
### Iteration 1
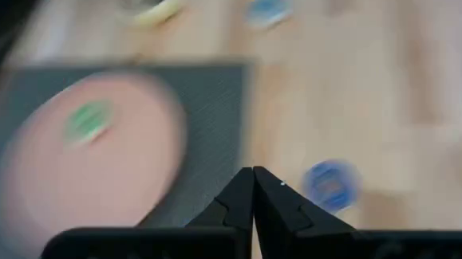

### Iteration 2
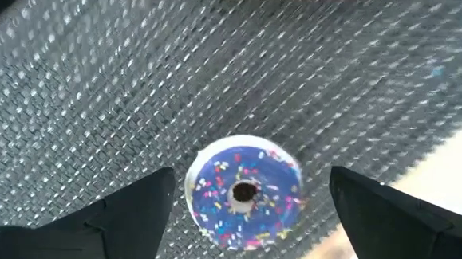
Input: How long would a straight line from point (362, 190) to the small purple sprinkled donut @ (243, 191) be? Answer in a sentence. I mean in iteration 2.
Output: A straight line from point (362, 190) to the small purple sprinkled donut @ (243, 191) would be 4.5 cm long.
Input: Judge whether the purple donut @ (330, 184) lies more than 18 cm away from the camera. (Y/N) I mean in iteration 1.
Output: Y
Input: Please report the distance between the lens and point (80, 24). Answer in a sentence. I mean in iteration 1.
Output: Point (80, 24) has a depth from the camera of 39.7 cm.
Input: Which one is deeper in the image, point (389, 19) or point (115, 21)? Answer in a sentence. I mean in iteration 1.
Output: Seen from the camera, of point (115, 21) and point (389, 19) the further one is point (115, 21).
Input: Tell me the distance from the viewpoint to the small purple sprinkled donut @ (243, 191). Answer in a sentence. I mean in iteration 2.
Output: The distance from the camera to the small purple sprinkled donut @ (243, 191) comes out to 10.7 cm.
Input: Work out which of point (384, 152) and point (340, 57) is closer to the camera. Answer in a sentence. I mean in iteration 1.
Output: Of point (384, 152) and point (340, 57), the lower depth value goes to point (384, 152).
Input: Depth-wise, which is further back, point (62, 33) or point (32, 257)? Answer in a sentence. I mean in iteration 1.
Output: Of point (62, 33) and point (32, 257), the more distant from the viewpoint is point (62, 33).
